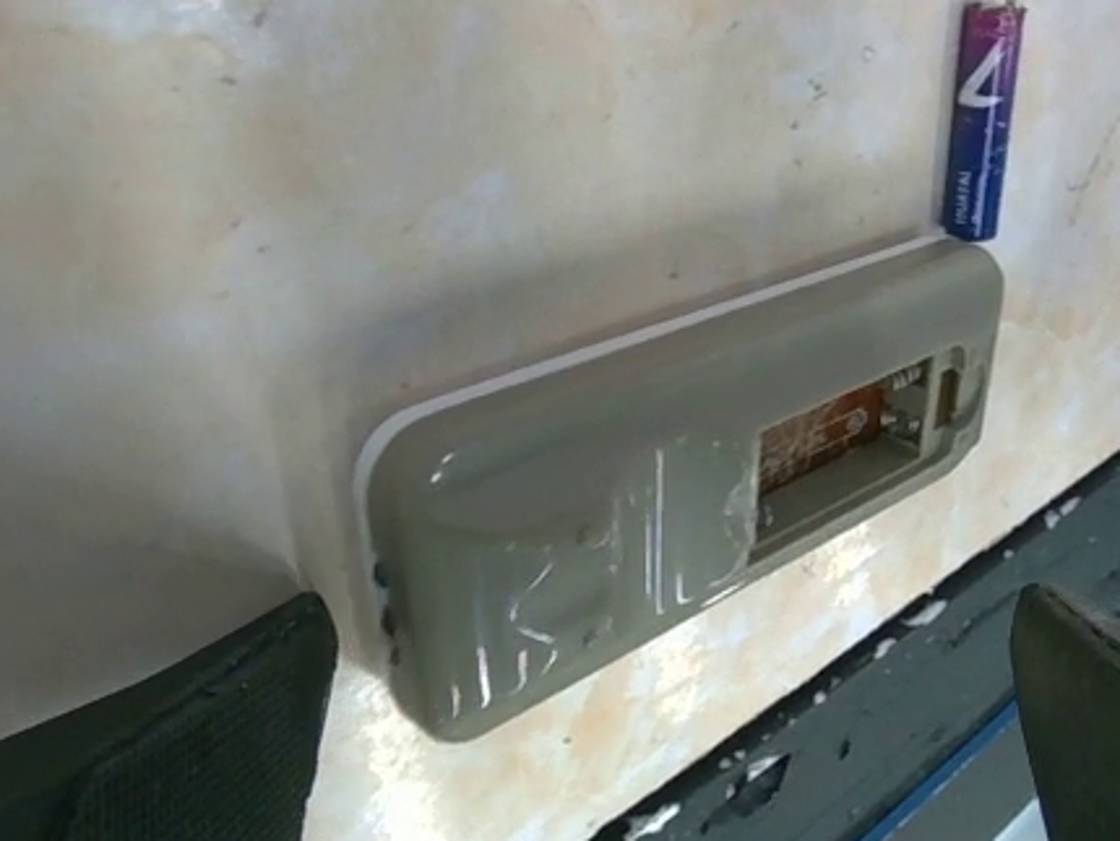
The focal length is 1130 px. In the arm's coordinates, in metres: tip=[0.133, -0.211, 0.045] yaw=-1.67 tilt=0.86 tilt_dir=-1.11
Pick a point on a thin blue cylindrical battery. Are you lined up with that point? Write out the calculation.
Thin blue cylindrical battery: at (996, 19)
Spot straight below the gripper: (612, 576)
Offset right in the picture ≈ 0.101 m
Offset up in the picture ≈ 0.068 m
Picture right, in the arm's axes = (cos(yaw), sin(yaw)) = (cos(-1.67), sin(-1.67)) = (-0.099, -0.995)
Picture up, in the arm's axes = (-sin(yaw), cos(yaw)) = (0.995, -0.099)
Move = offset right · picture right + offset up · picture up = 0.101 · (-0.099, -0.995) + 0.068 · (0.995, -0.099) = (0.058, -0.107) m
Target = tip + move = (0.133, -0.211) + (0.058, -0.107) = (0.191, -0.318) m
Distance to move = √(0.058² + (-0.107)²) = 0.122 m
Lined up (within 0.02 m)? 0.122 ≥ 0.02, so no
